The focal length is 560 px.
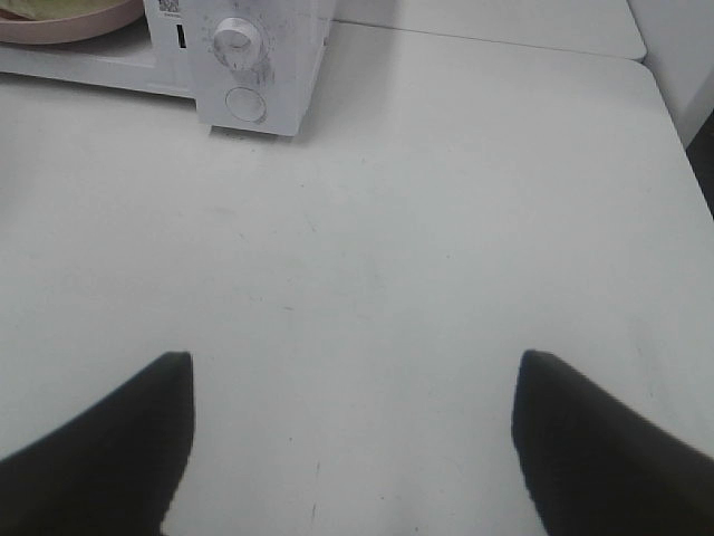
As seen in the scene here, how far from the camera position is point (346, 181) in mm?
508

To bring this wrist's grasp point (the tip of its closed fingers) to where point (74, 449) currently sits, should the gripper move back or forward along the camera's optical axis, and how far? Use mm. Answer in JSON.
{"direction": "back", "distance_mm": 42}

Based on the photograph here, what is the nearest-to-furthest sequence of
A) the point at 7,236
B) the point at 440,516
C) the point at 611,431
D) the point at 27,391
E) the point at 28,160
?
the point at 611,431 → the point at 440,516 → the point at 27,391 → the point at 7,236 → the point at 28,160

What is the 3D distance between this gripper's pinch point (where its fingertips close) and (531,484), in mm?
39

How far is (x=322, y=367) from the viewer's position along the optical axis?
39.0 cm

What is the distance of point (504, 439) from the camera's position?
369mm

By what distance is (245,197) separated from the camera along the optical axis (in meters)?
0.488

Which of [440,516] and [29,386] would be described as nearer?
[440,516]

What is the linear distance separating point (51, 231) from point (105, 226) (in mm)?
40

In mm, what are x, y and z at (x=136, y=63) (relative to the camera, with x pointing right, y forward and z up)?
(-202, 516, 168)

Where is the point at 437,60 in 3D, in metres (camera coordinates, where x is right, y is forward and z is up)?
(0.094, 0.649, 0.215)

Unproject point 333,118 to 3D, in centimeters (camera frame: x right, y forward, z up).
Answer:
(-2.4, 56.6, 13.0)

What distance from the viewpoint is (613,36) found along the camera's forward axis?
0.714 metres

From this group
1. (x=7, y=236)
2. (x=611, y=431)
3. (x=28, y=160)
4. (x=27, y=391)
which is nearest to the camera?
(x=611, y=431)

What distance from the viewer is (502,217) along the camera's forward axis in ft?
1.629

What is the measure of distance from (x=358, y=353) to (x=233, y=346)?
0.089 m

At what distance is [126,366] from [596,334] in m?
0.341

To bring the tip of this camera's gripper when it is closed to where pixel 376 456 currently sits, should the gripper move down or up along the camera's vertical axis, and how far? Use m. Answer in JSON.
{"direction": "down", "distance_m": 0.102}

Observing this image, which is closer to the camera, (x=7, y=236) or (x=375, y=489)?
(x=375, y=489)

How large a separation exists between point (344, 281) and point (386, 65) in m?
0.307

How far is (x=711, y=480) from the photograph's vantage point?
0.243 feet

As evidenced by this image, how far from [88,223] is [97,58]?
168mm

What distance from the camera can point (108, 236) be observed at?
45.2 cm

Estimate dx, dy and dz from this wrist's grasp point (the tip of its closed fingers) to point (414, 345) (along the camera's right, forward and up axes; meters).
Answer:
(0.042, 0.286, -0.041)

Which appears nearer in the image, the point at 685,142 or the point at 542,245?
the point at 542,245

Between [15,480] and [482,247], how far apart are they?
0.429 meters

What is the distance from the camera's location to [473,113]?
0.590 meters
